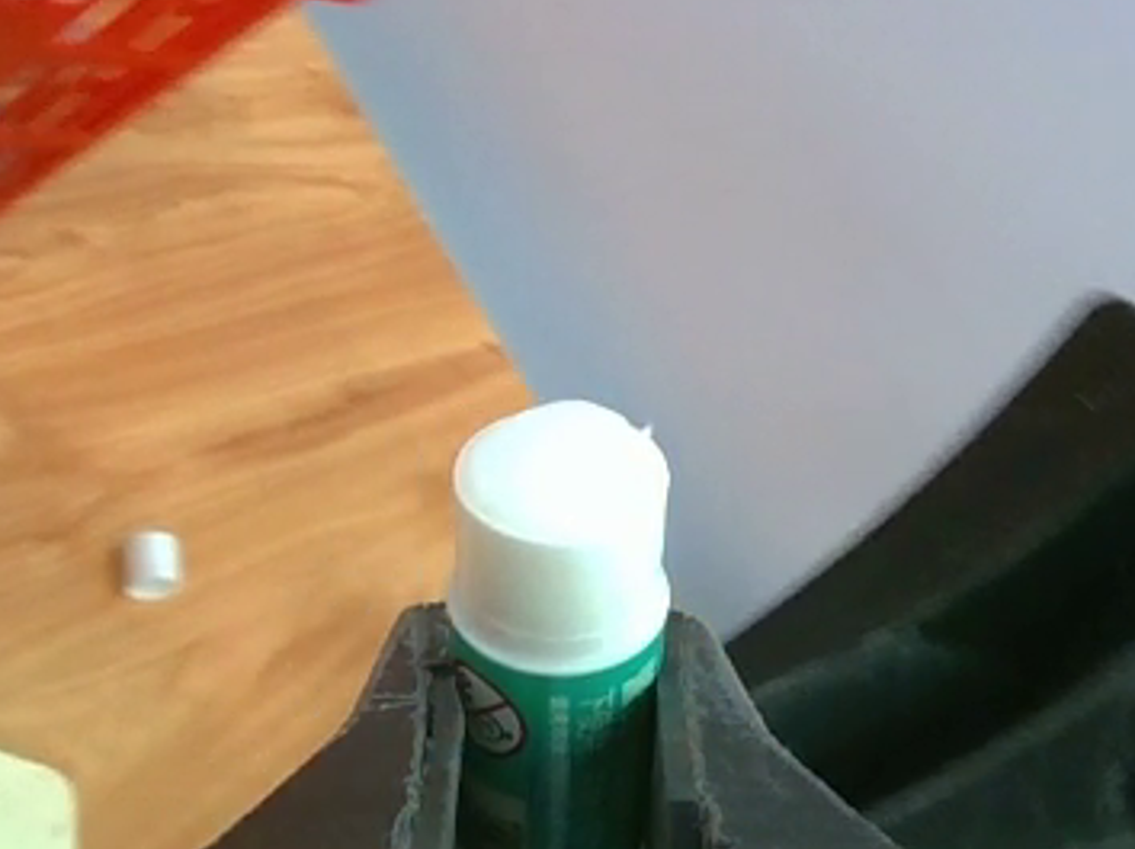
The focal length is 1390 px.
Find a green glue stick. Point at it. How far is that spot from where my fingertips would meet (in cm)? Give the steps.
Where the fingertips would meet: at (563, 637), depth ≈ 14.9 cm
Green glue stick: at (556, 587), depth ≈ 11.1 cm
Forward = object depth - fingertip depth = 11.1 - 14.9 = -3.8 cm
Right of the fingertips ≈ 0.0 cm
Down from the fingertips ≈ -0.8 cm
Distance = √(forward² + right² + down²) = √((-3.8)² + 0.0² + (-0.8)²) = 3.9 cm
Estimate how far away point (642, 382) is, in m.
0.85
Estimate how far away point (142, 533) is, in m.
0.54
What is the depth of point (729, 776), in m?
0.10
